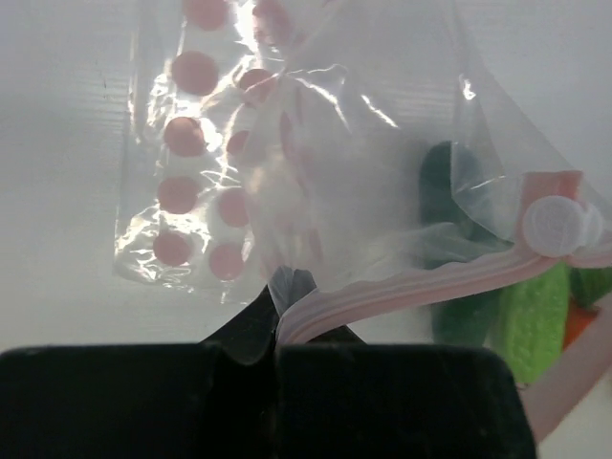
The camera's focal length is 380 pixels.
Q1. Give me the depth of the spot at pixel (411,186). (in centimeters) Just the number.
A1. 26.3

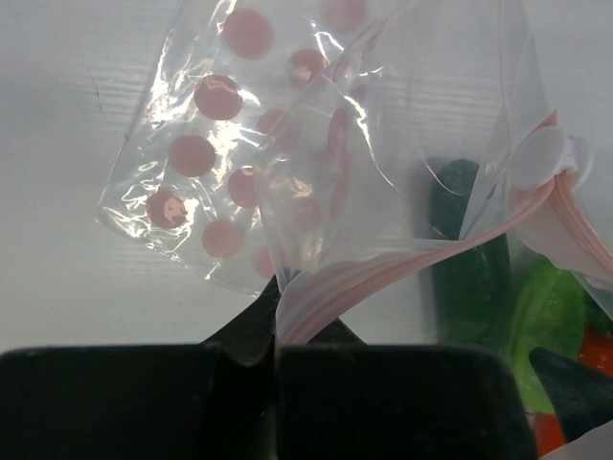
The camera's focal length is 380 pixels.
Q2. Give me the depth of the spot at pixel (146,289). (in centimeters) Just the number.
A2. 26.9

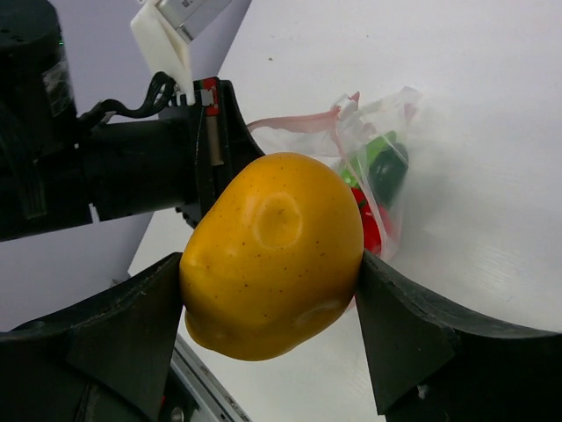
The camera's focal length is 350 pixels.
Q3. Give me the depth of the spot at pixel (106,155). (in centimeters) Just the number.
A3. 18.1

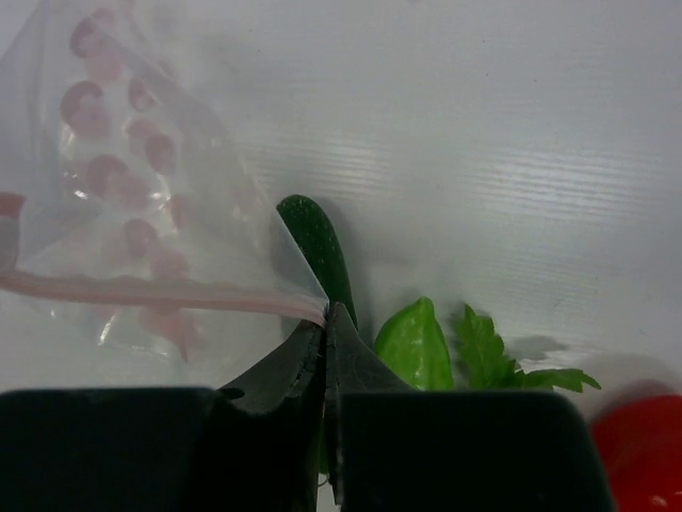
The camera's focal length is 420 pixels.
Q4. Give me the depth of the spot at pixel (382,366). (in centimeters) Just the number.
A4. 9.1

